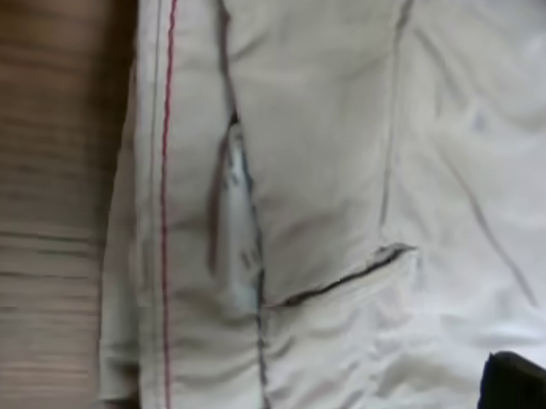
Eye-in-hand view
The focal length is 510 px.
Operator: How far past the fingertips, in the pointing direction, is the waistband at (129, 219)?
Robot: 7.1 cm
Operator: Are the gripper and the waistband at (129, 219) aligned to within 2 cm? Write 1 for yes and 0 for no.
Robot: 0
